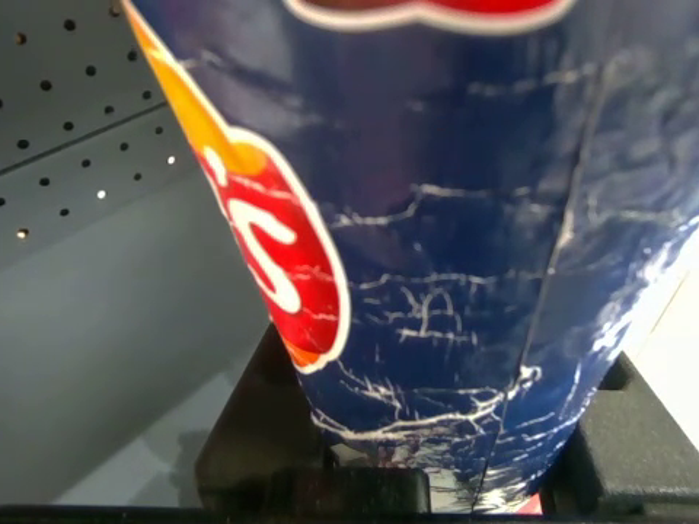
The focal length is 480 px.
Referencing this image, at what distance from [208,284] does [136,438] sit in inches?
3.58

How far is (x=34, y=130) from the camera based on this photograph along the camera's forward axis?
0.28 m

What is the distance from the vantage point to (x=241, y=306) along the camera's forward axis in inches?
10.64

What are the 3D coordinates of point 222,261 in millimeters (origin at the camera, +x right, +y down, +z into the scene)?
(-75, 0, 292)

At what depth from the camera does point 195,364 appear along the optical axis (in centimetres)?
24.4

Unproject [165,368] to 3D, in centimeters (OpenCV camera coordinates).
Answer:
(-9.0, 5.3, 24.2)

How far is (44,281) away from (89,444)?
0.345 feet

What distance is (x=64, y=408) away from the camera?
0.23m

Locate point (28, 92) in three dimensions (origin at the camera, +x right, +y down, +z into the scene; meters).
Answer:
(-0.167, -0.088, 0.263)

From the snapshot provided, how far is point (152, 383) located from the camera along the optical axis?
9.28 inches

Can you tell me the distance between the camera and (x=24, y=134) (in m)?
0.27

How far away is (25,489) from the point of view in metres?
0.20

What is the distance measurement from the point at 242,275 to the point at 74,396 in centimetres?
10.1

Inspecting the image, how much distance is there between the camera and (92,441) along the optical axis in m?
0.22

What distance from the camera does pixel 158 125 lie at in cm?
32.3

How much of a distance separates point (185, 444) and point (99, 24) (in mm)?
224

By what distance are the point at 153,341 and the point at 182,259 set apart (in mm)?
57

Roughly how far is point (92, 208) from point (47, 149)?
0.05m
